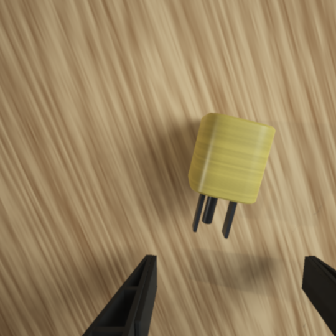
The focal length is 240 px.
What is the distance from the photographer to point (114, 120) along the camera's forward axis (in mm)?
116

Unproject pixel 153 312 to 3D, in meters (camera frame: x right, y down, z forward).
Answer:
(-0.007, 0.077, 0.130)

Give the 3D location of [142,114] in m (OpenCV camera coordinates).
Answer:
(-0.012, -0.025, 0.115)

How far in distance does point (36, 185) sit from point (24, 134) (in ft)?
0.081

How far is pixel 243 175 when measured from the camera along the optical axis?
81 mm

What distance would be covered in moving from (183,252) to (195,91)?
0.080 meters

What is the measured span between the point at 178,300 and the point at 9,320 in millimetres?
88

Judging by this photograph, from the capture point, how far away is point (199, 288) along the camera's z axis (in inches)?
5.00

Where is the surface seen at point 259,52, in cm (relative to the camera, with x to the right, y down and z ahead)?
(4.2, -5.3, 10.8)

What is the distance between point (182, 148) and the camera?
0.383 feet

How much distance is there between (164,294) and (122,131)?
0.283ft

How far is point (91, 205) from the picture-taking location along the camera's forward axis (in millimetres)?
123

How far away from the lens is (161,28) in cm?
10.9

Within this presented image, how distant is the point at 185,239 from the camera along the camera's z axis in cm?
12.3

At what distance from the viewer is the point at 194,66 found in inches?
4.36

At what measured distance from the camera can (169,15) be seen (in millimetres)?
108

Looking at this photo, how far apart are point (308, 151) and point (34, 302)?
6.25 inches

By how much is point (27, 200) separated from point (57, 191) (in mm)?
15
